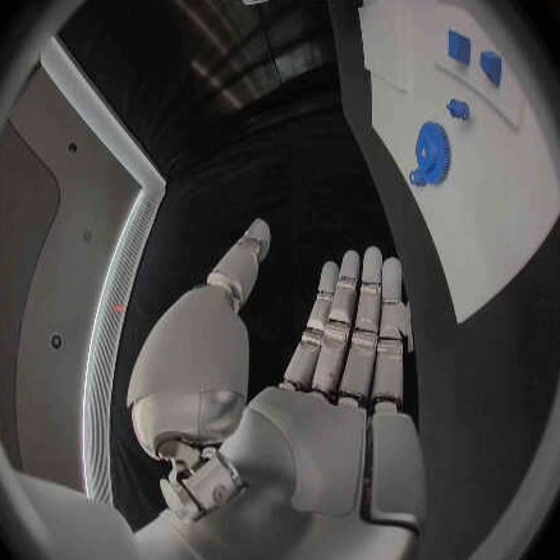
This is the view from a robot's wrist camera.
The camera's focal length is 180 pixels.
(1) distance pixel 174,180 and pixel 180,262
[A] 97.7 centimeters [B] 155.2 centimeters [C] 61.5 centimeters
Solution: A
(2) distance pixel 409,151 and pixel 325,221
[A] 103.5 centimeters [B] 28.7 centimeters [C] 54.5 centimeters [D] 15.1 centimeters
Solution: C
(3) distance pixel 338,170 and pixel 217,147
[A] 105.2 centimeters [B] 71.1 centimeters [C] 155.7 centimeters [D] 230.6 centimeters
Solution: A
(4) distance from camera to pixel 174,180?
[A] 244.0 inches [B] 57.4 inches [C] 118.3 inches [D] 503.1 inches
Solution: B
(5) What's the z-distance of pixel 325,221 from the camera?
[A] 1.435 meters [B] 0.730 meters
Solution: B
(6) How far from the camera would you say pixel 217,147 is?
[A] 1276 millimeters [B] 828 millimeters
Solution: A
